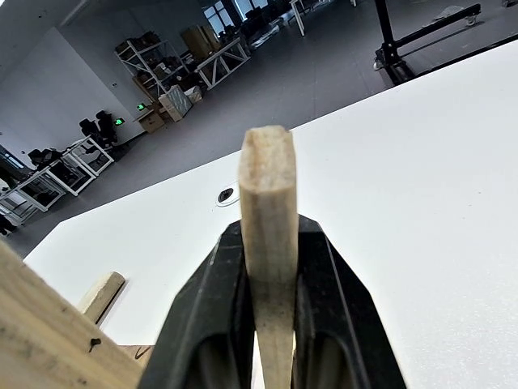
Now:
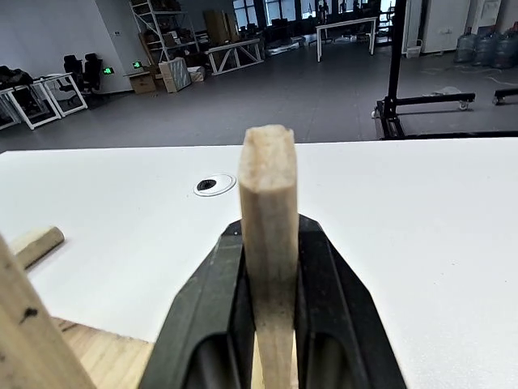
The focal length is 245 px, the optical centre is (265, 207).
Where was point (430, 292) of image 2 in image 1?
[454, 231]
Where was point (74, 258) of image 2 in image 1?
[136, 293]
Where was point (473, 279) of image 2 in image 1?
[497, 206]
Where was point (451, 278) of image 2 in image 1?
[473, 212]
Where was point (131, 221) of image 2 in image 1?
[171, 249]
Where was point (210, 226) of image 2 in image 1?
hidden
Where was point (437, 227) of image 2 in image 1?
[449, 165]
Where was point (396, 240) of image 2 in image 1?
[410, 191]
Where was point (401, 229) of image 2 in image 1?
[413, 179]
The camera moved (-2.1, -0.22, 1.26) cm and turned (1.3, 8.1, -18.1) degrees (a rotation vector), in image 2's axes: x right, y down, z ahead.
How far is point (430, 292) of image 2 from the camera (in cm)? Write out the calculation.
In image 1: (454, 231)
Lens distortion: small
Without the rotation = (454, 231) rotated by (-1.3, -8.1, 18.1) degrees = (389, 282)
Parallax in x = 389 - 430 = -41 px
Pixels from centre = 389 - 265 = 124 px
Depth = (focal length * move right - pixels from centre * move ahead) / parallax = (245 * (-2.1) - 124 * 1.26) / (-41) = (-514.5 - 156.24) / (-41) = -670.74 / (-41) = 16.4 cm
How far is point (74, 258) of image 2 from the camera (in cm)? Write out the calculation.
In image 1: (136, 293)
Lens distortion: small
Without the rotation = (136, 293) rotated by (-1.3, -8.1, 18.1) degrees = (63, 253)
Parallax in x = 63 - 74 = -11 px
Pixels from centre = 63 - 265 = -202 px
Depth = (focal length * move right - pixels from centre * move ahead) / parallax = (245 * (-2.1) - (-202) * 1.26) / (-11) = (-514.5 - (-254.52)) / (-11) = -259.98 / (-11) = 23.6 cm
